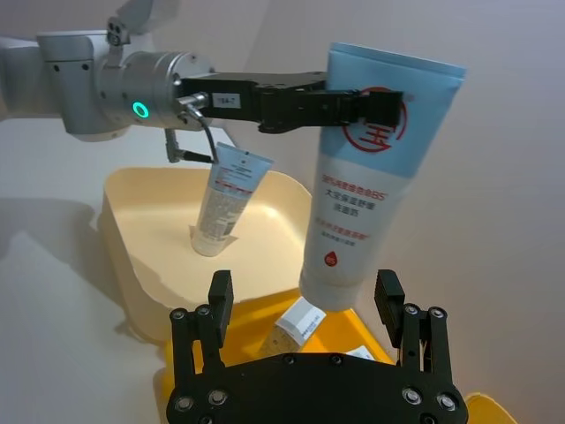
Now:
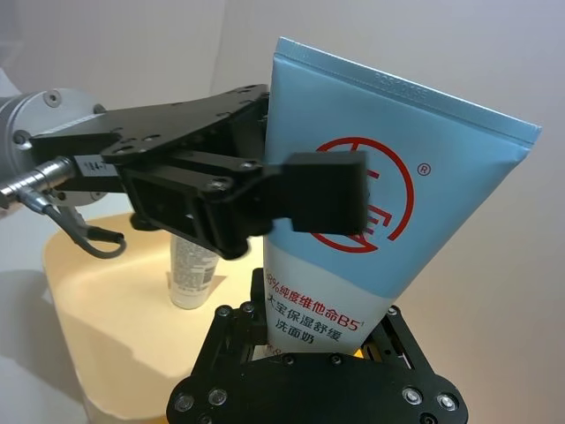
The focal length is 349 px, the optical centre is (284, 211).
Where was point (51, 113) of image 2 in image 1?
[191, 67]
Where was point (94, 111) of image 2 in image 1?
[210, 71]
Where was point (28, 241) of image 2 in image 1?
[78, 179]
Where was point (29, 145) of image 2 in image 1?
[179, 83]
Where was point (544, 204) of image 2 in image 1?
[500, 205]
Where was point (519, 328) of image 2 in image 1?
[470, 300]
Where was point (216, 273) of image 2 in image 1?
[230, 234]
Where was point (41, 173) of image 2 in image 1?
[196, 98]
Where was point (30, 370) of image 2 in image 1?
[82, 274]
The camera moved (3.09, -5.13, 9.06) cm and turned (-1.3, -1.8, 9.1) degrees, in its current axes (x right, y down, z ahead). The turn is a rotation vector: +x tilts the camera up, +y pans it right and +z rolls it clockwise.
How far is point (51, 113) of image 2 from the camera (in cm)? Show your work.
In image 1: (191, 67)
Lens distortion: small
Without the rotation = (191, 67) rotated by (1.3, 1.8, -9.1) degrees = (180, 75)
Disparity in x = 180 - 51 = 129 px
Pixels from centre = 180 - 284 = -104 px
Depth = (focal length · move right - pixels from centre · move ahead) / disparity = (349 · 3.09 - (-104) · 9.06) / 129 = (1078.41 - (-942.24)) / 129 = 2020.65 / 129 = 15.7 cm
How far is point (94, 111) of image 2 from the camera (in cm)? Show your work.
In image 1: (210, 71)
Lens distortion: small
Without the rotation = (210, 71) rotated by (1.3, 1.8, -9.1) degrees = (199, 75)
Disparity in x = 199 - 94 = 105 px
Pixels from centre = 199 - 284 = -85 px
Depth = (focal length · move right - pixels from centre · move ahead) / disparity = (349 · 3.09 - (-85) · 9.06) / 105 = (1078.41 - (-770.1)) / 105 = 1848.51 / 105 = 17.6 cm
